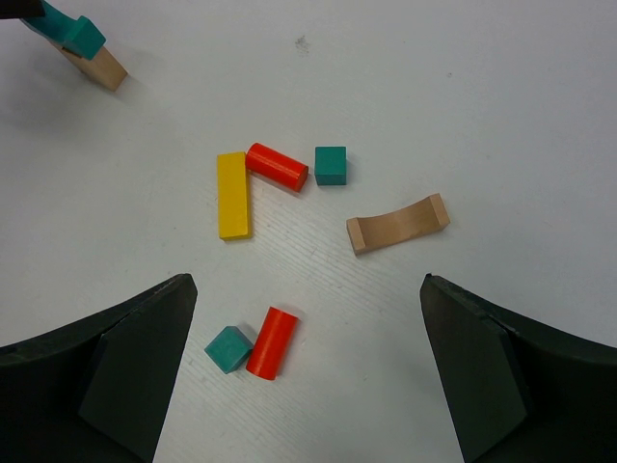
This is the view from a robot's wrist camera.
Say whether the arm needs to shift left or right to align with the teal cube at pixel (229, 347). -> left
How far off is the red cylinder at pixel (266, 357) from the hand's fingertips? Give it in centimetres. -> 14.8 centimetres
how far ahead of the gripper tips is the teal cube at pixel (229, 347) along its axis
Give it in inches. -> 1.4 inches
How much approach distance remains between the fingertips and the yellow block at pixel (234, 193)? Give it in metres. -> 0.150 metres
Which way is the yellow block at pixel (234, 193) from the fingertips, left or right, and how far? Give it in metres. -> 0.060 metres left
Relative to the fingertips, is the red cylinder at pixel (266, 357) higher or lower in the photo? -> lower
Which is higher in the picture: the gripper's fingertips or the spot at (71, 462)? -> the gripper's fingertips
